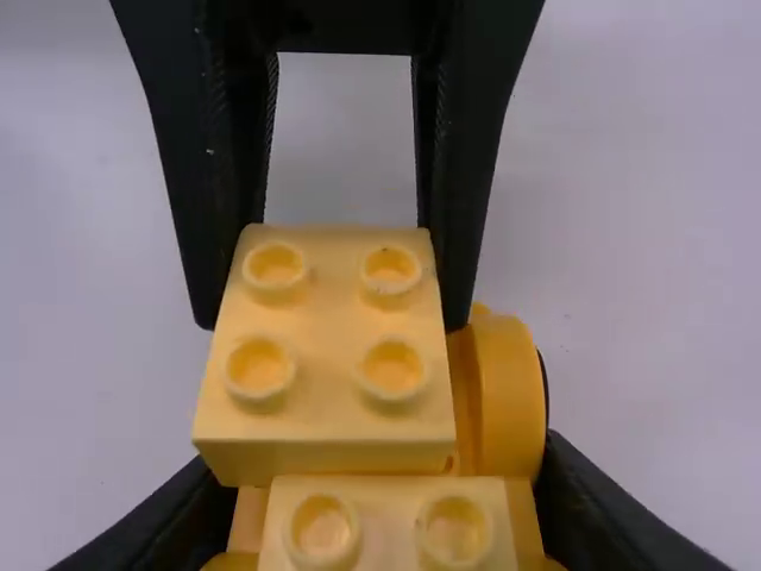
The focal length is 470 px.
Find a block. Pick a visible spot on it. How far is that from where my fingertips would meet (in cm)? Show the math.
Where the fingertips would meet: at (385, 462), depth ≈ 9.5 cm
Block: at (326, 381), depth ≈ 6.2 cm
Ahead = object depth - fingertip depth = 6.2 - 9.5 = -3.3 cm
Right of the fingertips ≈ -0.8 cm
Down from the fingertips ≈ -2.3 cm
Total distance = √(ahead² + right² + down²) = √((-3.3)² + (-0.8)² + (-2.3)²) = 4.1 cm
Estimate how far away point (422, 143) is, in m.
0.10
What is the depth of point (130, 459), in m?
0.10
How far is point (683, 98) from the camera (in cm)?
21.0
